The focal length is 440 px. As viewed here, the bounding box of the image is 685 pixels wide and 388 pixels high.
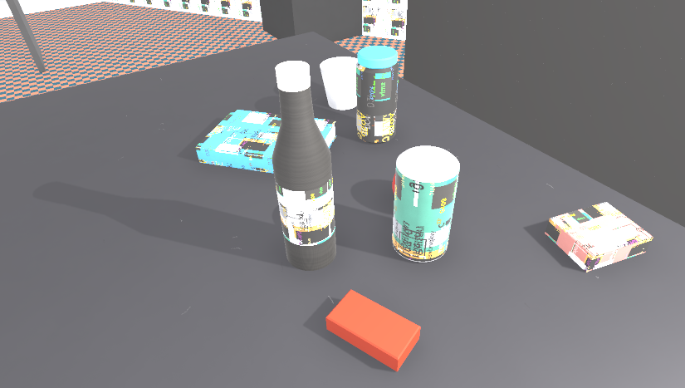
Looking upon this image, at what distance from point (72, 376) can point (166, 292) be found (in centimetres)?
11.4

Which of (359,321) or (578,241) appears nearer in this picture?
(359,321)

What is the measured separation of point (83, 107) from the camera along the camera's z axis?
2.839ft

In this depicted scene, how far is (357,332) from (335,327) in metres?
0.025

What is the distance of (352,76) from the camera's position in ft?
2.547

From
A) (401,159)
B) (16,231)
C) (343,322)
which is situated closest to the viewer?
(343,322)

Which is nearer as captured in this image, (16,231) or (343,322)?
(343,322)

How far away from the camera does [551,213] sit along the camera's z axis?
57.5 cm

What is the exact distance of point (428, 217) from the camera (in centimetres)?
46.9

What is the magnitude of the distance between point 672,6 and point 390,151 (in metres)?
0.550

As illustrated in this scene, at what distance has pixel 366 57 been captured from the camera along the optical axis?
641 mm

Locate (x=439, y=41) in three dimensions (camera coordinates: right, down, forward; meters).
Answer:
(0.276, -0.431, 1.260)

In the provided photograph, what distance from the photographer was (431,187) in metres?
0.445

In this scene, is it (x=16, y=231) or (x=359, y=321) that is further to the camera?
(x=16, y=231)

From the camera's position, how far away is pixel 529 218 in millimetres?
570

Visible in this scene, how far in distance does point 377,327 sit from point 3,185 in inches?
23.95

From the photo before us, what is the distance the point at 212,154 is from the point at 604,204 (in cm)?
54.4

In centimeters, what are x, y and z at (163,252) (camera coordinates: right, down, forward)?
(-21.7, 7.2, 54.1)

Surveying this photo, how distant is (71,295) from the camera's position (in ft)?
1.619

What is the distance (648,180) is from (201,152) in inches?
33.90

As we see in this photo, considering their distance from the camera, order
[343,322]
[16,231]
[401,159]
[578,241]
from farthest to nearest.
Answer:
[16,231], [578,241], [401,159], [343,322]

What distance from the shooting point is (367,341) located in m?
0.412

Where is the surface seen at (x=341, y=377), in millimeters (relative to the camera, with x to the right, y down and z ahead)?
(-1, 168, 407)
